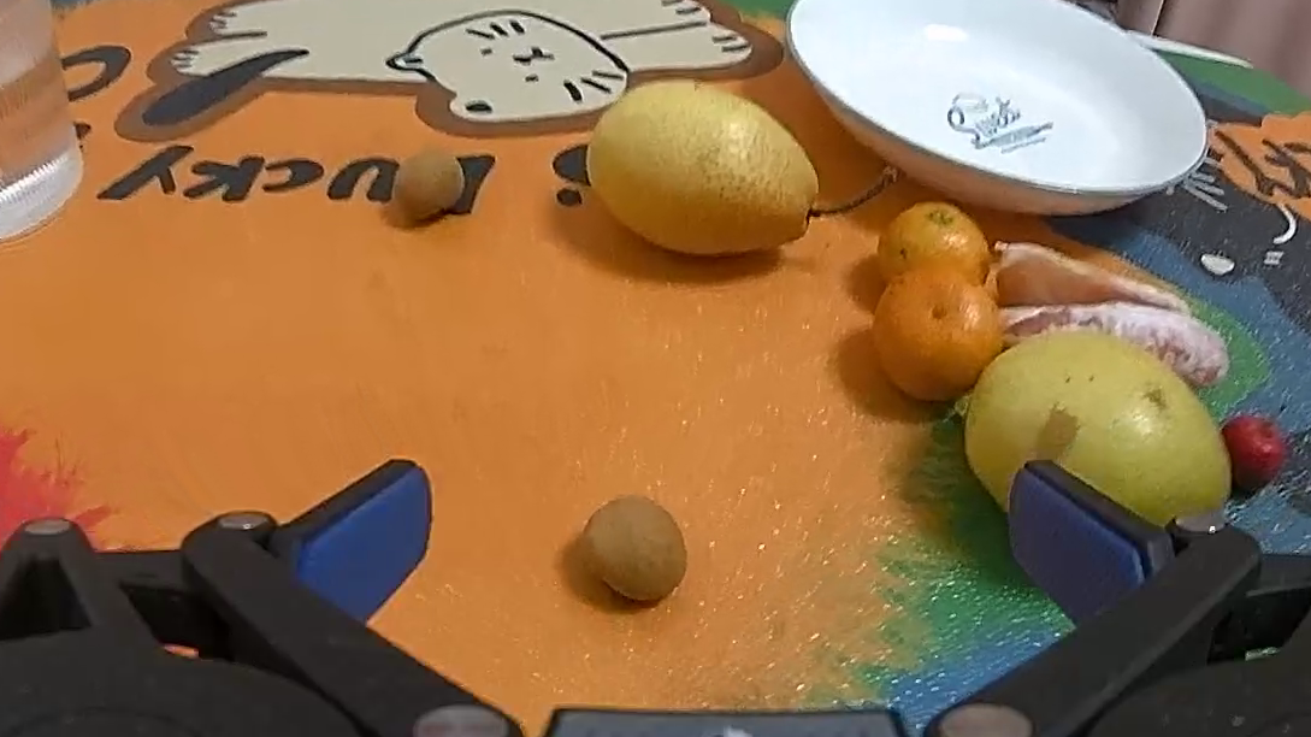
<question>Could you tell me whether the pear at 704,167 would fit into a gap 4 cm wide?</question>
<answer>no</answer>
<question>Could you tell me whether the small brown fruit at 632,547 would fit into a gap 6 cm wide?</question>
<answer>yes</answer>
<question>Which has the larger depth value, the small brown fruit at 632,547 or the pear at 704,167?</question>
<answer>The pear, by depth.</answer>
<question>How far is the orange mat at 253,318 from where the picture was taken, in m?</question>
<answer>Close to 0.290 m.</answer>
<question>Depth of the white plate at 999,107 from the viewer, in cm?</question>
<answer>About 43.4 cm from the camera.</answer>
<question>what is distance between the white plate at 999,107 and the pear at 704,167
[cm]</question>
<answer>My estimate is 20.4 cm.</answer>
